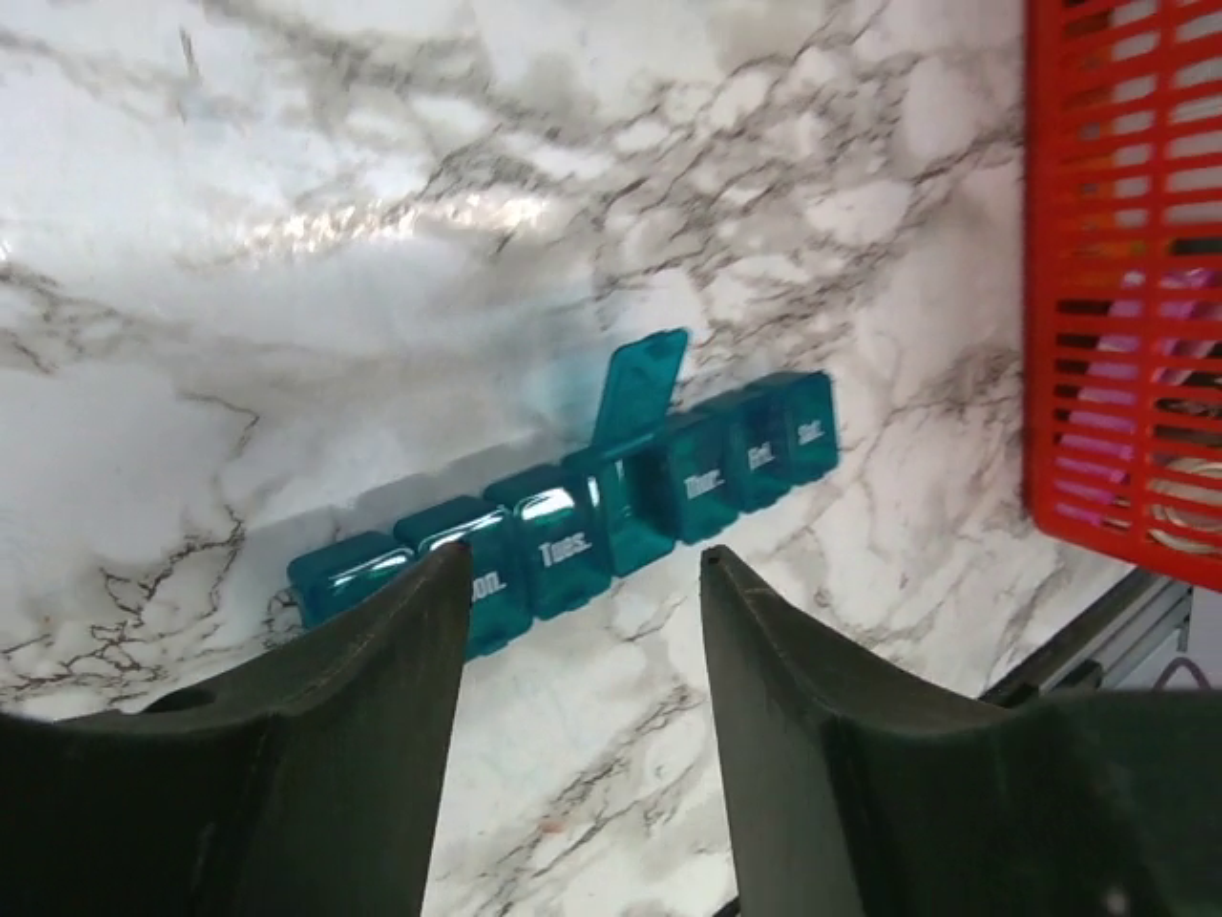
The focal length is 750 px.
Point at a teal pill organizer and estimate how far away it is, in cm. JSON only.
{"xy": [472, 520], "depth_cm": 19.7}
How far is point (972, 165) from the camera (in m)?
0.366
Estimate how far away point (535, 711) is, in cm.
24.8
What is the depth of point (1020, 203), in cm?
40.2
